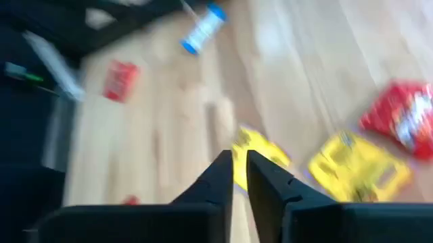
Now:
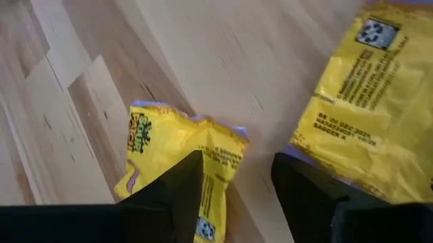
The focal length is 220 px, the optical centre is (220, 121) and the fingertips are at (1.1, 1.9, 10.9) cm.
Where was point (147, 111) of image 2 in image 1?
[249, 132]
